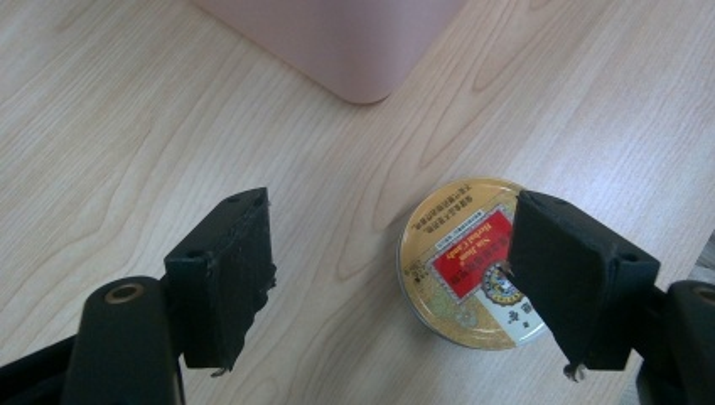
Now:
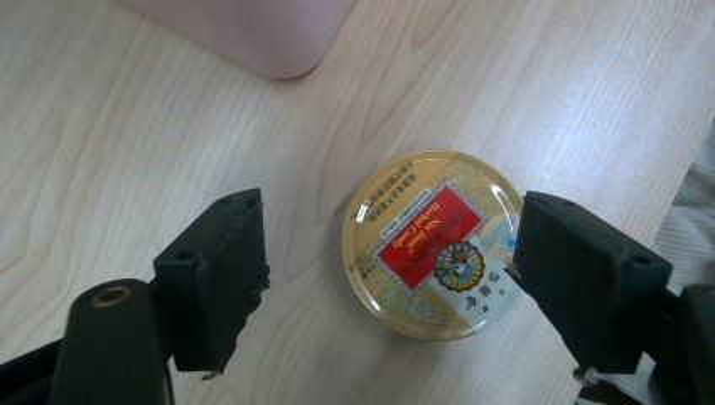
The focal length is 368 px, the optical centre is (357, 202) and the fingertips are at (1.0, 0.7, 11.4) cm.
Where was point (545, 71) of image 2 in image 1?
[588, 126]
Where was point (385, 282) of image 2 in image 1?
[435, 289]
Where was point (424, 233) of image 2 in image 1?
[475, 249]
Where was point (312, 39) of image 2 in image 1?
[393, 70]
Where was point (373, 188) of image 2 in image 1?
[433, 204]
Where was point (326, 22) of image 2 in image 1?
[407, 57]
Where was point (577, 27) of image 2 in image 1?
[618, 93]
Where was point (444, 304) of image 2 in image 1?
[488, 316]
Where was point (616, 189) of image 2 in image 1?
[647, 237]
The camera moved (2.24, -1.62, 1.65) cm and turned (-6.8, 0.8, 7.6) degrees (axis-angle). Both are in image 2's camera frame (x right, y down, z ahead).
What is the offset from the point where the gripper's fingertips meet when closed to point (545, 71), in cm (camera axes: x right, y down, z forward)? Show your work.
Match in image 1: (588, 126)
Lens distortion: small
Without the rotation = (588, 126) rotated by (6.8, -0.8, -7.6) degrees = (574, 49)
Parallax in x = 574 - 545 = 29 px
Pixels from centre = 574 - 357 = 217 px
Depth = (focal length * move right - pixels from centre * move ahead) / parallax = (368 * 2.24 - 217 * 1.65) / 29 = (824.32 - 358.05) / 29 = 466.27 / 29 = 16.1 cm
Right of the camera = (x - centre x) * depth / focal length = (545 - 357) * 16.1 / 368 = 8.2 cm
Down from the camera = (y - centre y) * depth / focal length = (71 - 202) * 16.1 / 368 = -5.7 cm
Offset = (right, down, depth) - fingertips = (8.2, -5.7, 16.1) - (1.0, 0.7, 11.4) = (7.2, -6.4, 4.7) cm
Between the fingers? no
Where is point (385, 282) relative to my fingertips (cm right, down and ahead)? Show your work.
Match in image 1: (435, 289)
Lens distortion: small
Without the rotation = (435, 289) rotated by (6.8, -0.8, -7.6) degrees = (436, 233)
Parallax in x = 436 - 385 = 51 px
Pixels from centre = 436 - 357 = 79 px
Depth = (focal length * move right - pixels from centre * move ahead) / parallax = (368 * 2.24 - 79 * 1.65) / 51 = (824.32 - 130.35) / 51 = 693.97 / 51 = 13.6 cm
Right of the camera = (x - centre x) * depth / focal length = (385 - 357) * 13.6 / 368 = 1.0 cm
Down from the camera = (y - centre y) * depth / focal length = (282 - 202) * 13.6 / 368 = 3.0 cm
Offset = (right, down, depth) - fingertips = (1.0, 3.0, 13.6) - (1.0, 0.7, 11.4) = (0.0, 2.3, 2.2) cm
Between the fingers? no
